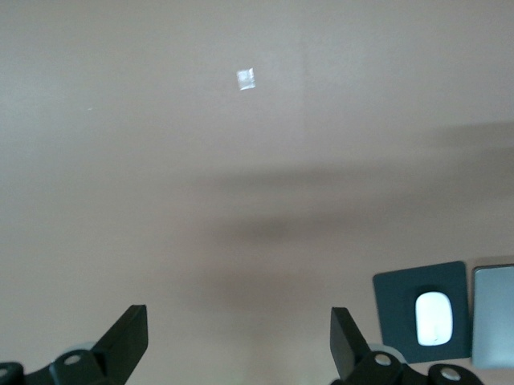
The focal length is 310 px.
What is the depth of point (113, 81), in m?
0.525
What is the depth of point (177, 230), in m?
0.585
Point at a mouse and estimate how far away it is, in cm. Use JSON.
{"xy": [432, 318], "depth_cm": 56.5}
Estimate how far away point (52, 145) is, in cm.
56.6
